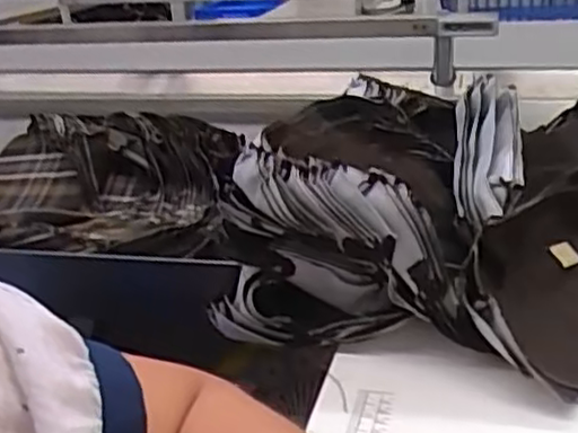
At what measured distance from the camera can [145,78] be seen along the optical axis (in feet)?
3.547

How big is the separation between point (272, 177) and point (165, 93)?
23.58 inches

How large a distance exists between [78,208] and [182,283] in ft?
0.669

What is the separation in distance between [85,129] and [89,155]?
36 millimetres

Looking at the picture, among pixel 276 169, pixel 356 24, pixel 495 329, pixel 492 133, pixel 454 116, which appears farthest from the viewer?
pixel 356 24

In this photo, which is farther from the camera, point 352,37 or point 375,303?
point 352,37

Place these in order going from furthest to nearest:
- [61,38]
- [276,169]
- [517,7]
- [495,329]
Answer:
[517,7] > [61,38] > [276,169] > [495,329]

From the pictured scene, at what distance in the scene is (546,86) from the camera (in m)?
0.926

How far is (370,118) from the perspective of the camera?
0.698 meters

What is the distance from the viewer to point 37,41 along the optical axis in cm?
114.5

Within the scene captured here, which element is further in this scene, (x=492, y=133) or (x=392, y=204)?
(x=492, y=133)

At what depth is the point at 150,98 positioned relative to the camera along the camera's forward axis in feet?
3.516

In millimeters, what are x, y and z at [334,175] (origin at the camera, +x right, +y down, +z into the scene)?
(31, -28, 521)

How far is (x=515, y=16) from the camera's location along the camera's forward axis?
1398 mm

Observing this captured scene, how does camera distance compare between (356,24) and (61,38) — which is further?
(61,38)

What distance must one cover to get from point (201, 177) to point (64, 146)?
163 millimetres

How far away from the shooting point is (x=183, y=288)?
678mm

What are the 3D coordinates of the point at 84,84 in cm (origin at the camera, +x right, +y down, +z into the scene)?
(-29.1, -18.8, 110.2)

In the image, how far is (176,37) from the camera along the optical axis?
106.9 cm

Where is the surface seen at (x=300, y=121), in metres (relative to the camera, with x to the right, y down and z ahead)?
(0.010, -0.080, 0.647)

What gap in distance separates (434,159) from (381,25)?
1.091ft

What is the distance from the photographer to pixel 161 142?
0.853 m

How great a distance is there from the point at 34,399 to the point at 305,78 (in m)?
0.766
